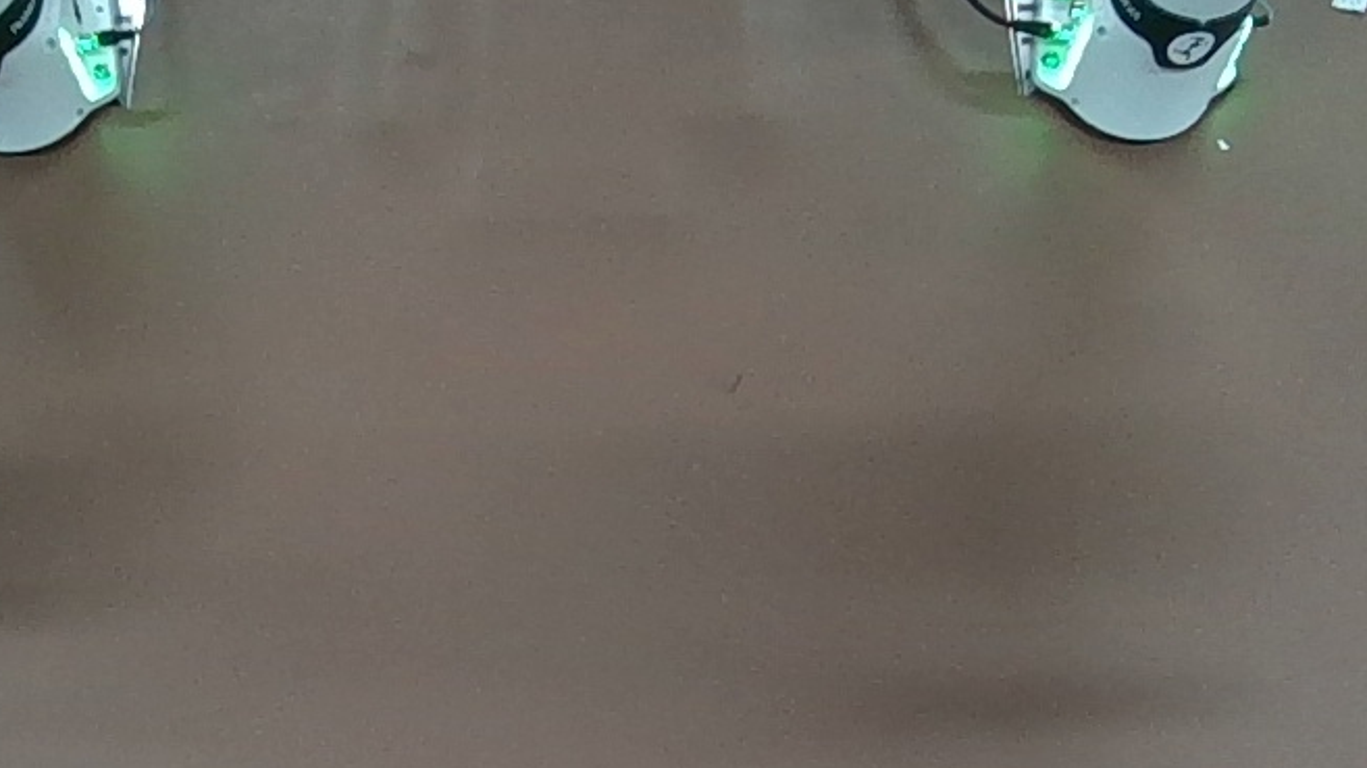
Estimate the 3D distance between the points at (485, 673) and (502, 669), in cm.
1.4
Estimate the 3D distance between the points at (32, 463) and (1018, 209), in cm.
91.1
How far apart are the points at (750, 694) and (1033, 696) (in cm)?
22.4
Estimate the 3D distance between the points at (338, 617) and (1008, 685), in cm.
54.5
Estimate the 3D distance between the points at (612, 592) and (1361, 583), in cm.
61.3
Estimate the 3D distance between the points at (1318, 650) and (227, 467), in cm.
91.2
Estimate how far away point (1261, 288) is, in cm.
121.8
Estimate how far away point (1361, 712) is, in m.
1.08
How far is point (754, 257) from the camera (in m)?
1.24
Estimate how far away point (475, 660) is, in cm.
111.8
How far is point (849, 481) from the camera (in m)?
1.16
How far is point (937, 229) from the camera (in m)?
1.25
